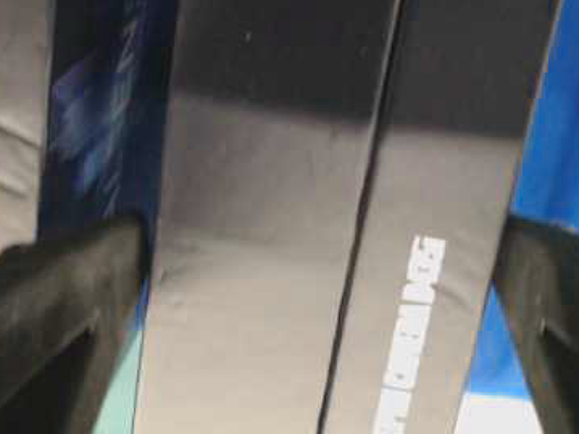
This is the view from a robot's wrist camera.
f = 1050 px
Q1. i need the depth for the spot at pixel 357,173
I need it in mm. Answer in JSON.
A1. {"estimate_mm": 147}

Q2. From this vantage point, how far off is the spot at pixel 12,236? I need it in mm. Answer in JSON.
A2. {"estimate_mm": 164}

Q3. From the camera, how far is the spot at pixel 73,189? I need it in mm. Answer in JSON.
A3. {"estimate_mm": 179}

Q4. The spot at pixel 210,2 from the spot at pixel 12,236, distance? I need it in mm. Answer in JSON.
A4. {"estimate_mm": 52}

